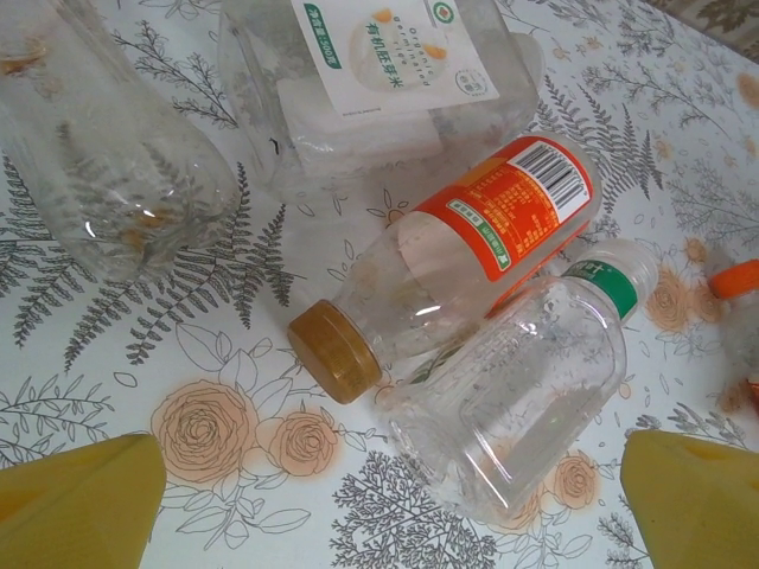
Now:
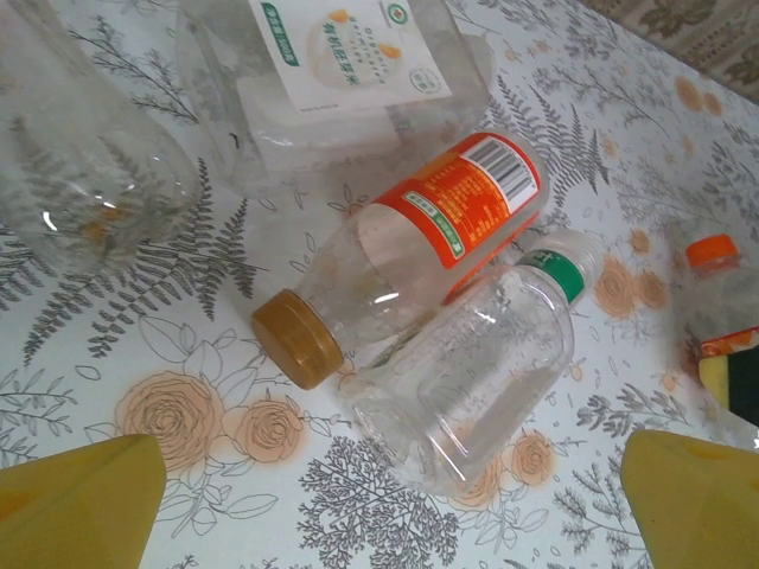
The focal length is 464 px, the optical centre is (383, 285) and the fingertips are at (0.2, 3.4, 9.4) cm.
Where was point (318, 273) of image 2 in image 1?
[356, 282]
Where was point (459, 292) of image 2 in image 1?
[503, 305]
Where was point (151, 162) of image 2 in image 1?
[190, 169]
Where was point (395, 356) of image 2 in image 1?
[435, 372]
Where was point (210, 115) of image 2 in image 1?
[250, 119]
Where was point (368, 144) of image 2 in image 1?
[410, 148]
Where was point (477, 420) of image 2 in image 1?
[518, 440]
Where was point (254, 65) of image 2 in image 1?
[295, 68]
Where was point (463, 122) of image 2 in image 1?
[509, 125]
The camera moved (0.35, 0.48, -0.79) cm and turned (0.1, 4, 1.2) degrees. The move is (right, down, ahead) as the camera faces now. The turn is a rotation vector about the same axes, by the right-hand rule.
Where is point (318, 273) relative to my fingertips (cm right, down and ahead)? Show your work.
Same point in image 1: (356, 282)
Lens distortion: small
With the camera's turn undone = (356, 282) rotated by (-0.1, -4, -1.2) degrees = (323, 284)
Parallax in y = 284 - 273 = 11 px
Pixels from centre = 284 - 285 = -1 px
Depth = (focal length × move down - pixels from centre × move ahead) / parallax = (464 × 0.48 - (-1) × (-0.79)) / 11 = (222.72 - 0.79) / 11 = 221.93 / 11 = 20.2 cm
Right of the camera = (x - centre x) × depth / focal length = (318 - 383) × 20.2 / 464 = -2.8 cm
Down from the camera = (y - centre y) × depth / focal length = (273 - 285) × 20.2 / 464 = -0.5 cm
From the fingertips = (right, down, depth) - fingertips = (-2.8, -0.5, 20.2) - (0.2, 3.4, 9.4) = (-3.0, -3.9, 10.8) cm
Between the fingers? no
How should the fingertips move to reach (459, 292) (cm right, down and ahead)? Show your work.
Same point in image 1: (503, 305)
Lens distortion: small
With the camera's turn undone = (503, 305) rotated by (-0.1, -4, -1.2) degrees = (469, 303)
Parallax in y = 303 - 292 = 11 px
Pixels from centre = 303 - 285 = 18 px
Depth = (focal length × move down - pixels from centre × move ahead) / parallax = (464 × 0.48 - 18 × (-0.79)) / 11 = (222.72 - (-14.22)) / 11 = 236.94 / 11 = 21.5 cm
Right of the camera = (x - centre x) × depth / focal length = (459 - 383) × 21.5 / 464 = 3.5 cm
Down from the camera = (y - centre y) × depth / focal length = (292 - 285) × 21.5 / 464 = 0.3 cm
From the fingertips = (right, down, depth) - fingertips = (3.5, 0.3, 21.5) - (0.2, 3.4, 9.4) = (3.3, -3.1, 12.1) cm
Between the fingers? no
